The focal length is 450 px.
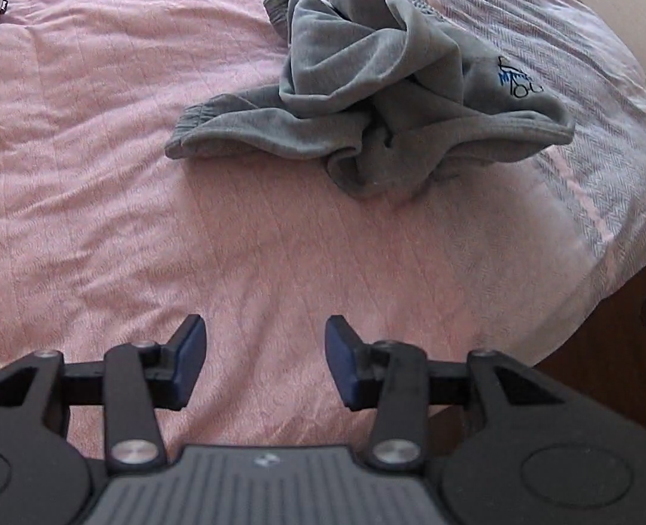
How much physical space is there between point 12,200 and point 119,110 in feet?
0.557

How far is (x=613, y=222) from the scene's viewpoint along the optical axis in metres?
0.536

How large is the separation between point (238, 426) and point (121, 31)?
524 mm

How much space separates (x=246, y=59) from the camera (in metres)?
0.534

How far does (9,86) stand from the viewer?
0.452 metres

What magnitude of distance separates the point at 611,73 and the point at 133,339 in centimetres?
90.3

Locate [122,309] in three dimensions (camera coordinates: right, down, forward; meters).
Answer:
(-0.182, 0.046, 0.380)

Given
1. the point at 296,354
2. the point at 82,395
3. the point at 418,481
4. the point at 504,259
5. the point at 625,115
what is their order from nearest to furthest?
the point at 418,481 → the point at 82,395 → the point at 296,354 → the point at 504,259 → the point at 625,115

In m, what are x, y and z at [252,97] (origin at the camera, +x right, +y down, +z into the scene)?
(-0.081, -0.194, 0.494)

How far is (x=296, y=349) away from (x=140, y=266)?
16.6 cm

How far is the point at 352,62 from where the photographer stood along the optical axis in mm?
433

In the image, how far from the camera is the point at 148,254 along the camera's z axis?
1.330ft

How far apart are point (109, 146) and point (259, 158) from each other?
174mm

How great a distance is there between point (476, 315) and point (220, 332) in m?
0.261

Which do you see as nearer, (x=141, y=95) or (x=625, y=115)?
(x=141, y=95)

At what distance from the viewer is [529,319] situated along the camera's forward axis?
1.540 feet

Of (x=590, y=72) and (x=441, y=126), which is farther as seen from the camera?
(x=590, y=72)

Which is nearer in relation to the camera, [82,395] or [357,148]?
[82,395]

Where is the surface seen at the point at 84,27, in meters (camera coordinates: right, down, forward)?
(-0.334, -0.331, 0.503)

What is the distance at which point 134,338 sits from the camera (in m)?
0.371

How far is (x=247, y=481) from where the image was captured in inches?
2.26

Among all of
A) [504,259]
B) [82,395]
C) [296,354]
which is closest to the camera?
[82,395]

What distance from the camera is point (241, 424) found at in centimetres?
36.2
